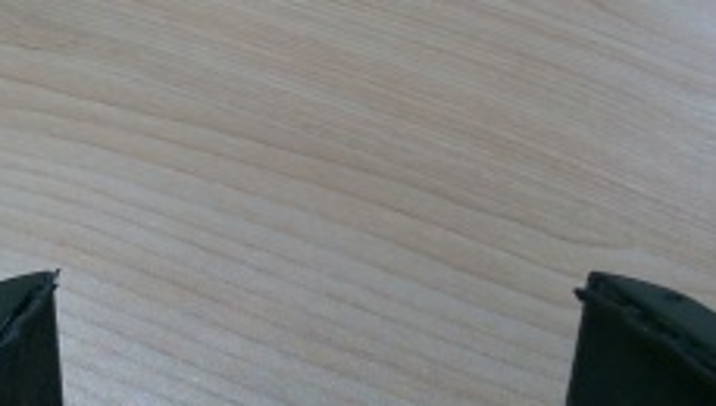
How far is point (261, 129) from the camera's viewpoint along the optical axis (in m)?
0.180

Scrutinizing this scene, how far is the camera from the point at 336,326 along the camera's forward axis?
148 millimetres

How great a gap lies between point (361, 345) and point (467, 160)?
6.1 centimetres

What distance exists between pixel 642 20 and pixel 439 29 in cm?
6.3

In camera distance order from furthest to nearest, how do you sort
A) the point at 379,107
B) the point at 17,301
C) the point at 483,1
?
the point at 483,1, the point at 379,107, the point at 17,301

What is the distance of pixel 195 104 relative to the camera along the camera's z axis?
0.600 feet

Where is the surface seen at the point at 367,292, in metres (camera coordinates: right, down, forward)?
(0.002, 0.020, 0.155)

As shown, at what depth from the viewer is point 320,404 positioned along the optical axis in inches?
5.39

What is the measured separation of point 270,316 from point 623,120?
0.113 metres

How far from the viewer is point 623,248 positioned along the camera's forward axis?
0.562 ft

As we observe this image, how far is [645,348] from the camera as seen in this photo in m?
0.082

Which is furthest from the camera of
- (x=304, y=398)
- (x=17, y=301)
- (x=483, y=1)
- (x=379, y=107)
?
(x=483, y=1)

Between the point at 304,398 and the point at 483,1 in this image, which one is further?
the point at 483,1

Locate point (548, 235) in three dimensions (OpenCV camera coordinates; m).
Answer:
(0.045, 0.008, 0.171)

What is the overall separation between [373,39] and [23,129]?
103 millimetres

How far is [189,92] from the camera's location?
0.608ft

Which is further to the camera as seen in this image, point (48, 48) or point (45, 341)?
point (48, 48)

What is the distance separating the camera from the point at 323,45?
0.203 metres

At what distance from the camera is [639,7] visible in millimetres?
229

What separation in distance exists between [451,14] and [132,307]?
0.133 metres

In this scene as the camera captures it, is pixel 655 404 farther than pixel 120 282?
No

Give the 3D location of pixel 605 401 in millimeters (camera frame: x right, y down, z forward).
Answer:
(31, 26, 90)

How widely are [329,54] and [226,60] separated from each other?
0.097ft
